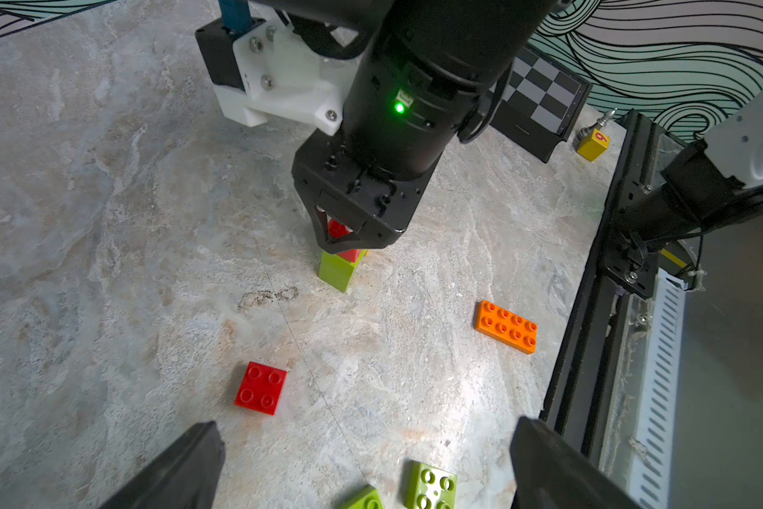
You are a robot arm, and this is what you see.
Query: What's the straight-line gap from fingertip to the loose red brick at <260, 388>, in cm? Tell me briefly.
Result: Around 17.7 centimeters, I'd say.
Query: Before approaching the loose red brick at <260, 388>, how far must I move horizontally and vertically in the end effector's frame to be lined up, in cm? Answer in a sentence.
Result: You'd move 8.3 centimeters left and 10.8 centimeters down.
